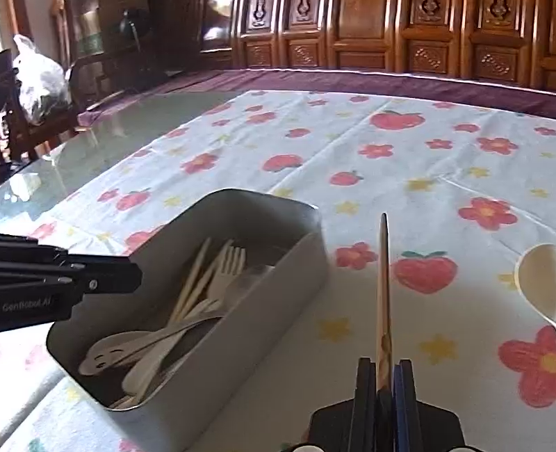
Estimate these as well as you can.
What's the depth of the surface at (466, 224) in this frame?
It's about 359 mm away.
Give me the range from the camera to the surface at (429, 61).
It's about 1233 mm away.
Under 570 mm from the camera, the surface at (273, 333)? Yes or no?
yes
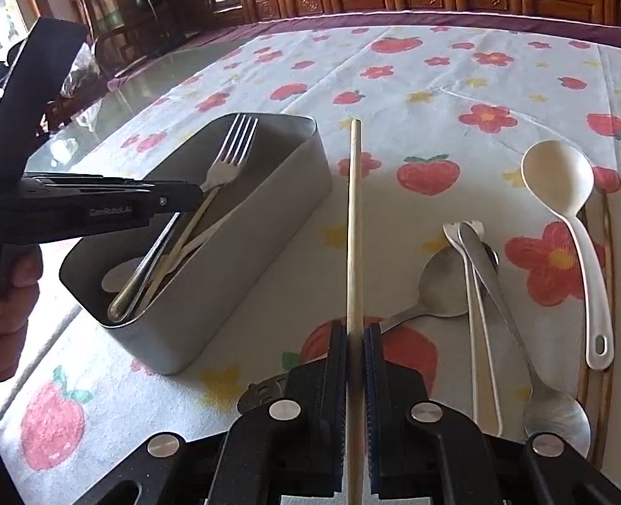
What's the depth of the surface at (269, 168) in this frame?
It's about 348 mm away.
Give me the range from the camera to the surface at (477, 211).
It's about 247 mm away.
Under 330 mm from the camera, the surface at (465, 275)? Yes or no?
yes
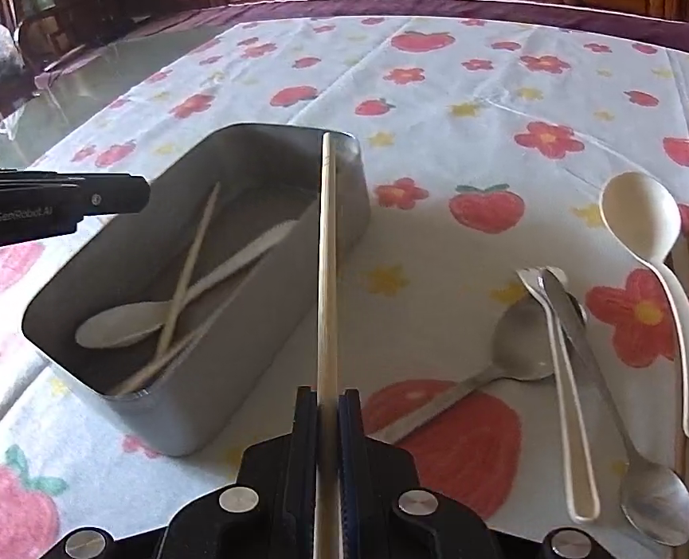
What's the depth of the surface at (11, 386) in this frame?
It's about 262 mm away.
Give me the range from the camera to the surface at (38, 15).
It's about 1352 mm away.
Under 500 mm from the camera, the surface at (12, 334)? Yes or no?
yes
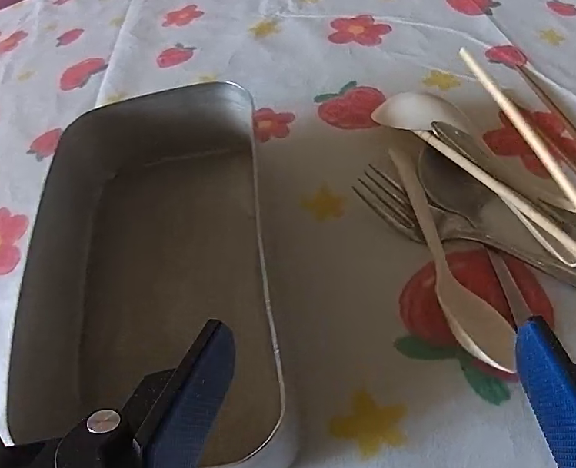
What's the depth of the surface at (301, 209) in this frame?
It's about 272 mm away.
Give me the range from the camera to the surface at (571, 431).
It's about 70 mm away.
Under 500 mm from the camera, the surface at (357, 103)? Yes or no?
yes
